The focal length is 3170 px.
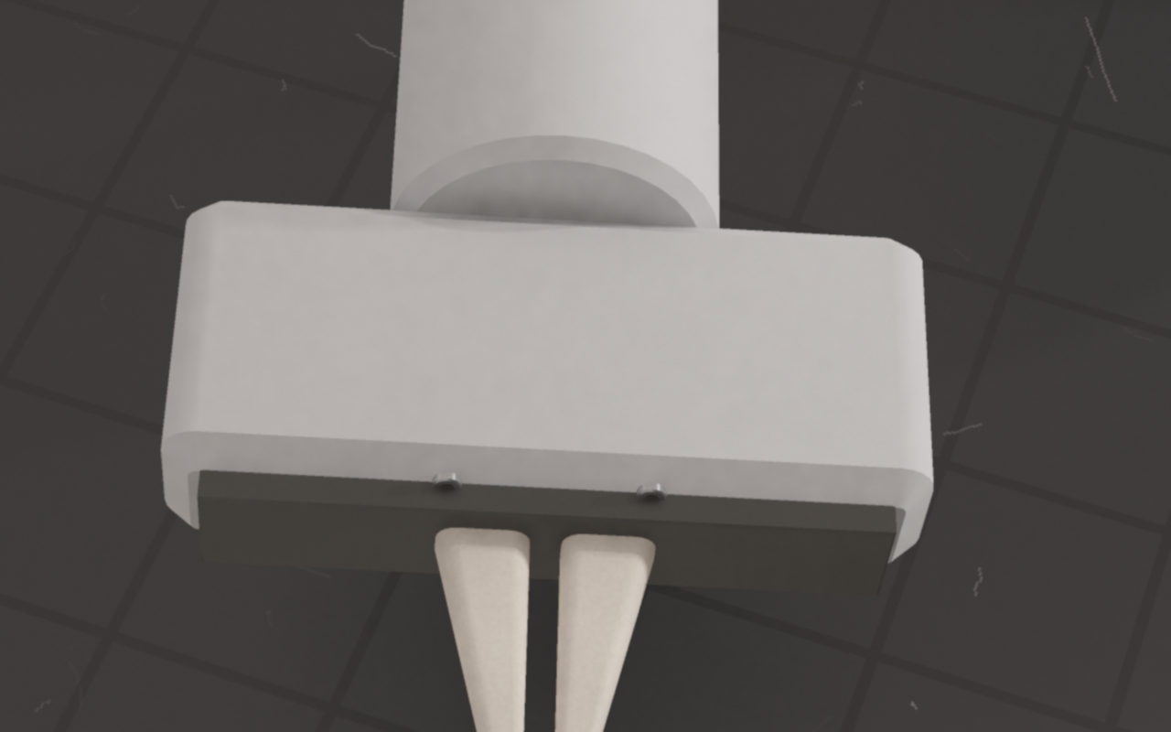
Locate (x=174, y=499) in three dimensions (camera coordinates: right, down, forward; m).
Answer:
(-0.070, 0.023, 0.537)

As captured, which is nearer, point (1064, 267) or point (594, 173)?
point (594, 173)

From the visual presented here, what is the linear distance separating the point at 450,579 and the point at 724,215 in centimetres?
31.1

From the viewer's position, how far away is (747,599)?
75.4 cm

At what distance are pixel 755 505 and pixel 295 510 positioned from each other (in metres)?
0.08

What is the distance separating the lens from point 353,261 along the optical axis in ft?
1.78

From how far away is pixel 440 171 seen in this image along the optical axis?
21.66 inches

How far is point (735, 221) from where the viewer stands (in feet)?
2.68

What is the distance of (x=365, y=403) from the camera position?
1.733ft

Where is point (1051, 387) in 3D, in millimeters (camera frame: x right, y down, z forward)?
(116, 5, 789)

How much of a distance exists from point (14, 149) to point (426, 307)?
32.0cm

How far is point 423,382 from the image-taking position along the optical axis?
1.743 feet

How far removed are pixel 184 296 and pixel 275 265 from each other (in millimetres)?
16

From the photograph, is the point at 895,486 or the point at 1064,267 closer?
the point at 895,486

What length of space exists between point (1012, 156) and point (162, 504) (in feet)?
0.79

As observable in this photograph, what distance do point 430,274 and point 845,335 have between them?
0.07m

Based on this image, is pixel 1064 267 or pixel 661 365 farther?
pixel 1064 267

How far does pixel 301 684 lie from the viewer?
2.431ft

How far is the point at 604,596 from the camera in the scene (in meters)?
0.52

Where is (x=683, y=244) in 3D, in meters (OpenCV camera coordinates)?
(0.017, -0.021, 0.551)

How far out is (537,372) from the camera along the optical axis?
1.752 feet
